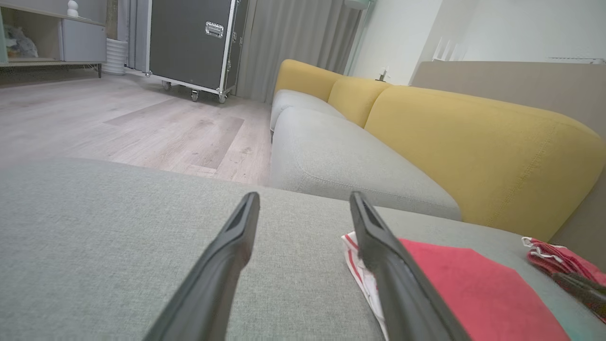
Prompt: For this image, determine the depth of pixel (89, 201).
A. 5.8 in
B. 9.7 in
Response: B.

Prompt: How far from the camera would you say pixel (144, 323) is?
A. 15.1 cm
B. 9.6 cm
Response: A.

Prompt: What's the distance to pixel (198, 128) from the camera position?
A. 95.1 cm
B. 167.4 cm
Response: B.

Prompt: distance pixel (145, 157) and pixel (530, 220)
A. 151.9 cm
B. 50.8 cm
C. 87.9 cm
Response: A.

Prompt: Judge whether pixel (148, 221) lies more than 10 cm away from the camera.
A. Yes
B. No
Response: A.

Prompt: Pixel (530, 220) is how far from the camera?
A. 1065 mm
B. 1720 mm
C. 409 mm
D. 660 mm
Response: D.

